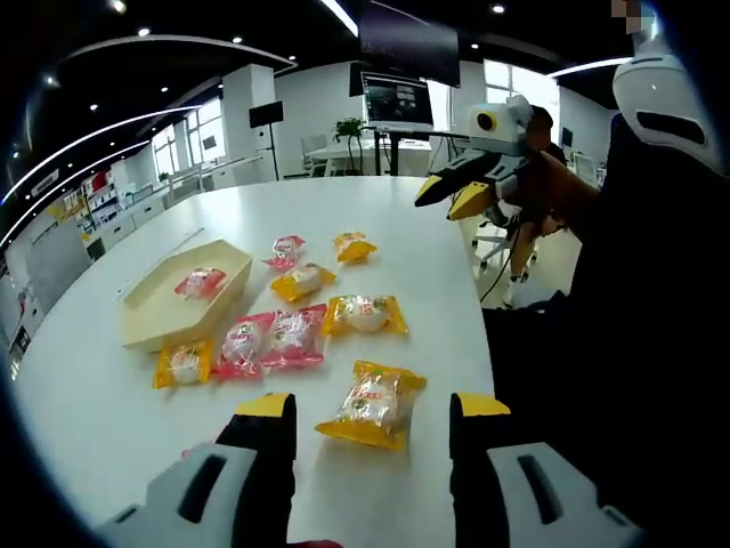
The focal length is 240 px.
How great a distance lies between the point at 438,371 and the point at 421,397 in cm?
2.6

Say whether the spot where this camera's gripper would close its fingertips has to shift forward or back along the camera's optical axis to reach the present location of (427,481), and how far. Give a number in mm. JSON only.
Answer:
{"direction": "back", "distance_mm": 24}

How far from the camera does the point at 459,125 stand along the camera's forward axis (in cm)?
360.8

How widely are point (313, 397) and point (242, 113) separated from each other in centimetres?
466.9

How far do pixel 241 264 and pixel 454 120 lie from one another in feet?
15.484

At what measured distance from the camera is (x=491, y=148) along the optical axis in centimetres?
24.0

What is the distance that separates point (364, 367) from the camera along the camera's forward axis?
0.558 ft

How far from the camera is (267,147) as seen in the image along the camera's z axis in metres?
3.343

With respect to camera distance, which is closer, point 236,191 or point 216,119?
point 236,191

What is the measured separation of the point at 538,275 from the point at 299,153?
474.5 cm

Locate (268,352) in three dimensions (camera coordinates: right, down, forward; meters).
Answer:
(-0.081, 0.058, 0.171)

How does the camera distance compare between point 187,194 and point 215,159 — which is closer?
point 187,194

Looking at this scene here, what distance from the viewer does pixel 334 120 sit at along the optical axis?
13.052 feet

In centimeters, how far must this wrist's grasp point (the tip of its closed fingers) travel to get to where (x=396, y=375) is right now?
4.0

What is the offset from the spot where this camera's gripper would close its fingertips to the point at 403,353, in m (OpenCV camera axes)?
(0.027, 0.009, 0.061)

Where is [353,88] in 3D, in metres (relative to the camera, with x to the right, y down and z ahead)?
(-0.157, -1.578, 1.536)

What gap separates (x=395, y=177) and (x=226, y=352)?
708 millimetres

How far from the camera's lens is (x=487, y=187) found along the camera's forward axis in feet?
0.703

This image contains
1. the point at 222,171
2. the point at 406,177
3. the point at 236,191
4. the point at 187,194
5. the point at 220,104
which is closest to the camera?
the point at 406,177

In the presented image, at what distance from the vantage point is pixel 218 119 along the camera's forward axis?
3.613 meters

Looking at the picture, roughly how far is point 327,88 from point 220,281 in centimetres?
509.5

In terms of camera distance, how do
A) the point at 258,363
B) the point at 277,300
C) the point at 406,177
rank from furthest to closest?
1. the point at 406,177
2. the point at 277,300
3. the point at 258,363

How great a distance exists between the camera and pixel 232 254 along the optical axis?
28.8 centimetres

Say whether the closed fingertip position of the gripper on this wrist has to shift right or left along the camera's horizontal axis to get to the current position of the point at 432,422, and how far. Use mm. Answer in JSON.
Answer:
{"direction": "right", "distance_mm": 42}

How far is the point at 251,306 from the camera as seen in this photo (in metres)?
0.238

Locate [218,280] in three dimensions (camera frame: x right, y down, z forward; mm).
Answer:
(-186, 2, 250)

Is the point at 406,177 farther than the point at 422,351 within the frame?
Yes
